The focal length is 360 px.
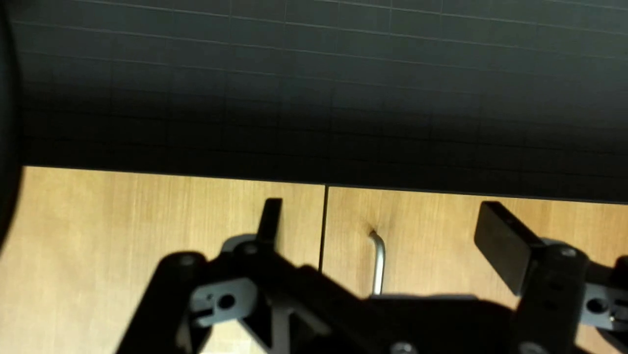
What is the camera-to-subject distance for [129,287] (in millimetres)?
360

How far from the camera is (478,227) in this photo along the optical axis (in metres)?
0.161

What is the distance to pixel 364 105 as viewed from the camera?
2.348 feet

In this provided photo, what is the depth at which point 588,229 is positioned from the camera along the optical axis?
41.3 cm

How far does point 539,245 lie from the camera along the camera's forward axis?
126 millimetres

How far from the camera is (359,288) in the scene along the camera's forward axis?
1.280 ft

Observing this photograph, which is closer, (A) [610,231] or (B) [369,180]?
(A) [610,231]

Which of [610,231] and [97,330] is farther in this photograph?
[610,231]

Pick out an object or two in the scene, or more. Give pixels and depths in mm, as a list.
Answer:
- silver bar handle (379,267): 361 mm
- wooden cabinet door (427,236): 404 mm

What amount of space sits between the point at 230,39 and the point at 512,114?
59.2 cm

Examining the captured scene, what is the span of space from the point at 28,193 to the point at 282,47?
0.482 metres

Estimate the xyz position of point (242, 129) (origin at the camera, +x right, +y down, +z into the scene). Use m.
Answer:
(-0.138, -0.094, 0.689)

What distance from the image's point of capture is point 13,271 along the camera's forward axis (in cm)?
34.8

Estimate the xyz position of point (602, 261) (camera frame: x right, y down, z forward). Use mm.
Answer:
(334, 97, 418)

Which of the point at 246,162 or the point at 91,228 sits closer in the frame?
the point at 91,228

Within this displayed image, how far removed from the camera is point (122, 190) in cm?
35.7

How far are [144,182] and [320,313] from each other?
0.327 m

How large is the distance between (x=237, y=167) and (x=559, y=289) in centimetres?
64.1
